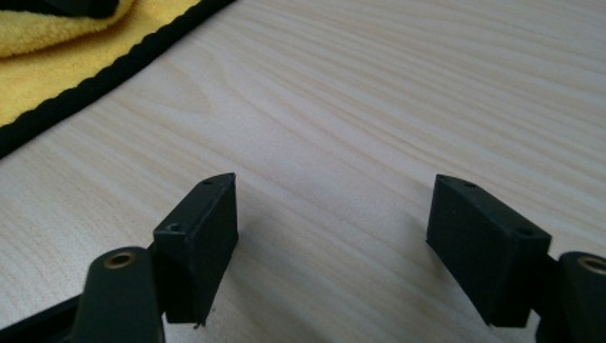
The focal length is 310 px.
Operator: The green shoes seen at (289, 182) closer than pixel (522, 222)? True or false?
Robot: Not in this picture
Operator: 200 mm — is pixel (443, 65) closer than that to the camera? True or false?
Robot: True
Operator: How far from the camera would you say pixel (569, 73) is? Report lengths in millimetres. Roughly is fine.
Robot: 147 mm
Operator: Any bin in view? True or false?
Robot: False
